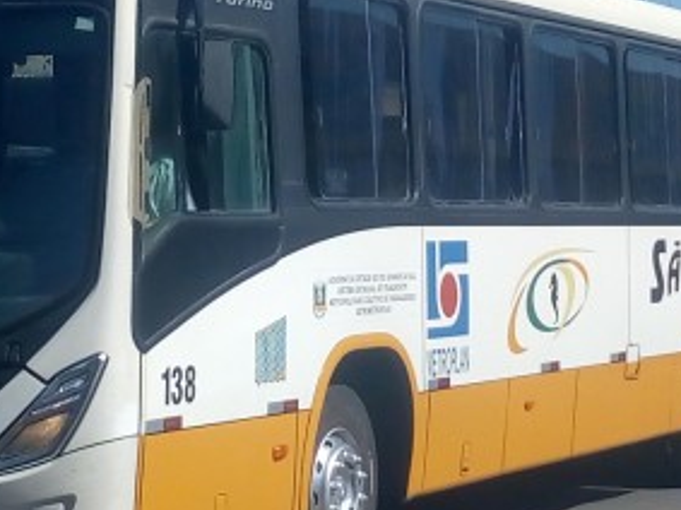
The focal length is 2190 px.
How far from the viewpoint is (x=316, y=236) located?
10519 millimetres

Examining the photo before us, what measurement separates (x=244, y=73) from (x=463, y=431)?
9.45 ft

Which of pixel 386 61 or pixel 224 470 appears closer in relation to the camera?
pixel 224 470

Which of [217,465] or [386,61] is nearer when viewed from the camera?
[217,465]

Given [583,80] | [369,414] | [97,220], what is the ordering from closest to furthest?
1. [97,220]
2. [369,414]
3. [583,80]

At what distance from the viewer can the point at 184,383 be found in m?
9.30

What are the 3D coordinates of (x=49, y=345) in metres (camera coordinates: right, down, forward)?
(-1.18, 0.37, 8.80)

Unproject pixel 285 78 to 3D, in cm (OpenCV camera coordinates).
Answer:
(-26, -84, 1036)

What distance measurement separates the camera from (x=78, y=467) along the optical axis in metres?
8.76

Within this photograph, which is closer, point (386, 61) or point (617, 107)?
point (386, 61)

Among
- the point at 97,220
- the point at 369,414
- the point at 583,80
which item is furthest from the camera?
the point at 583,80

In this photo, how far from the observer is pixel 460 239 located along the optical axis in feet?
39.7

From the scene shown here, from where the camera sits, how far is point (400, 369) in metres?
11.3

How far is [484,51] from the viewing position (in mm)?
12597

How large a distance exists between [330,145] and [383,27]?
3.17 feet

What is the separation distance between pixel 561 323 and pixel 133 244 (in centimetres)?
492

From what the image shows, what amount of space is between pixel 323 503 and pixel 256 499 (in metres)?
0.90

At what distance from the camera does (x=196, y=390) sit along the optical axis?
9.38 m

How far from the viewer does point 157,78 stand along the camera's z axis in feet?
30.4

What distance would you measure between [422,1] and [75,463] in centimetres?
408

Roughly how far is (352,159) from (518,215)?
6.77 ft

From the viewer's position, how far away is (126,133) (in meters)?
8.98

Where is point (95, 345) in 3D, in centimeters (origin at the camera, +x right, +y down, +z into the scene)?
(-99, 36, 880)
